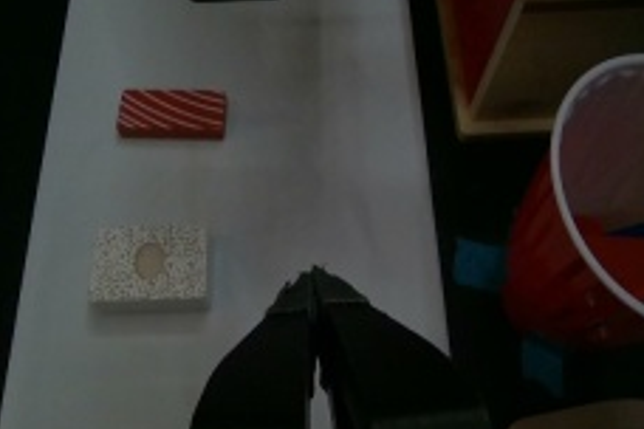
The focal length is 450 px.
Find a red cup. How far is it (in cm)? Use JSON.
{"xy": [597, 165], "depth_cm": 24.4}
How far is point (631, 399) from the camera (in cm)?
25.9
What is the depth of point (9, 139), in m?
0.31
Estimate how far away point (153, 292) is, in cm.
25.6
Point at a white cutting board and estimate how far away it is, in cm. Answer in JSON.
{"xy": [323, 159], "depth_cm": 30.5}
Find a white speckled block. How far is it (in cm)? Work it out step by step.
Location: (136, 266)
Endpoints: (94, 268), (207, 268)
Size in pixels = 207 − 94 = 113 px
Real size ≈ 6.6 cm
Depth = focal length × real size ÷ size in pixels = 450 × 6.6 ÷ 113 = 26.3 cm
